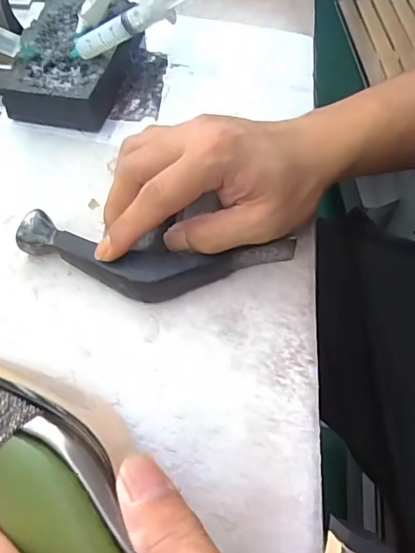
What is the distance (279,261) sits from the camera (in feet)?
1.03

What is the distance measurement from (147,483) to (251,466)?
0.298ft

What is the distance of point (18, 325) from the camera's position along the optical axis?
29.4 cm

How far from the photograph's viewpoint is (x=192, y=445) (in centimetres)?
26.4

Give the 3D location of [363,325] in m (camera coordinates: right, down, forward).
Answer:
(0.155, 0.047, 0.487)

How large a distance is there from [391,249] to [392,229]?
2.071ft

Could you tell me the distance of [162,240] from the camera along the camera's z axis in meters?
0.30

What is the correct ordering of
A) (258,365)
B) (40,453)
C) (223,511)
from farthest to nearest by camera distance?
1. (258,365)
2. (223,511)
3. (40,453)

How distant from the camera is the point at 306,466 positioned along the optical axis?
261mm

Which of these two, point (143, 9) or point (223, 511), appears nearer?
point (223, 511)

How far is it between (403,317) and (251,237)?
0.26m

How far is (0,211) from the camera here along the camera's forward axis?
1.159ft

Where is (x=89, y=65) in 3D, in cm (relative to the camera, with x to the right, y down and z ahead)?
(-9.1, -16.2, 35.3)

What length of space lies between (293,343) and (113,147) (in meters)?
0.20

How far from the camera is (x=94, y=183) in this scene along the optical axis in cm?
34.0

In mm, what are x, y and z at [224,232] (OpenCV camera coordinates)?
(10, -25, 275)

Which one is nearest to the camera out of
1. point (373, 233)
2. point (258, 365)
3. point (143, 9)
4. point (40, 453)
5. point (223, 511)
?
point (40, 453)

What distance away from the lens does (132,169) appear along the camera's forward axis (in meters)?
0.28

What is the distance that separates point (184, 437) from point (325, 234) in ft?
0.95

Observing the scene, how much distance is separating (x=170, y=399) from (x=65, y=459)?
10.0cm

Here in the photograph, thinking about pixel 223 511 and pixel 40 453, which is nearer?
pixel 40 453

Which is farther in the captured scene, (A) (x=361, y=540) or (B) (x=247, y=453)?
(B) (x=247, y=453)

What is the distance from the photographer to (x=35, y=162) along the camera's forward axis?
0.36m
